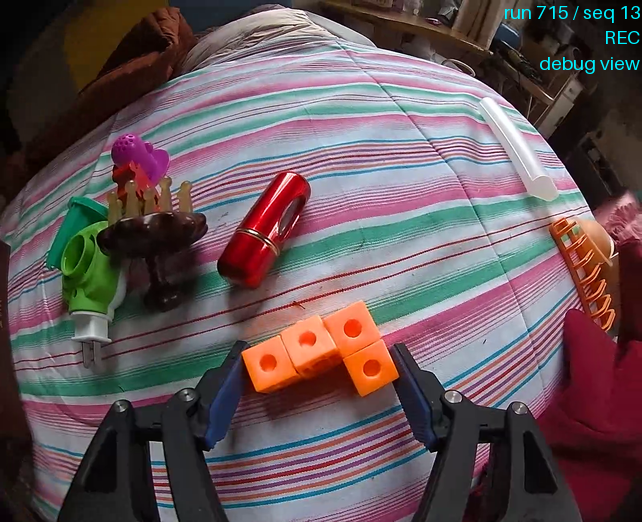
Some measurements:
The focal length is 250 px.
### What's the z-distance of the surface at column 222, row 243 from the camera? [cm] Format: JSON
{"answer_cm": 14.0}

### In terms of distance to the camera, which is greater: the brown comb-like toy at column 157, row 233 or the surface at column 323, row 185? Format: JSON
{"answer": "surface at column 323, row 185"}

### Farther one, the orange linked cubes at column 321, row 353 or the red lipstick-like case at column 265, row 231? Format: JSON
{"answer": "red lipstick-like case"}

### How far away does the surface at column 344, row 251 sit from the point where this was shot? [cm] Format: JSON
{"answer_cm": 14.0}

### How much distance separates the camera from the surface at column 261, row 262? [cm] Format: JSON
{"answer_cm": 11.8}

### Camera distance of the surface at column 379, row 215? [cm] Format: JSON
{"answer_cm": 15.0}

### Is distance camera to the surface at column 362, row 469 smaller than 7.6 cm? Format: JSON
{"answer": false}

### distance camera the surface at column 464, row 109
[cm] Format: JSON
{"answer_cm": 21.2}

